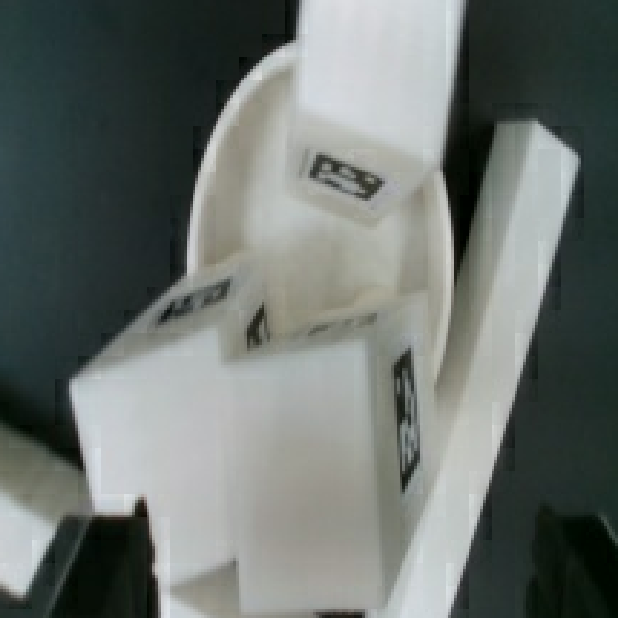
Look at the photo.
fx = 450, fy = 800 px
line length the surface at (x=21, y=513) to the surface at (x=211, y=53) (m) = 0.125
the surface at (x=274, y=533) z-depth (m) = 0.108
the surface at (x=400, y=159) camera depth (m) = 0.111
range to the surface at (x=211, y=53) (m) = 0.188
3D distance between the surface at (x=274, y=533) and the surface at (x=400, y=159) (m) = 0.059
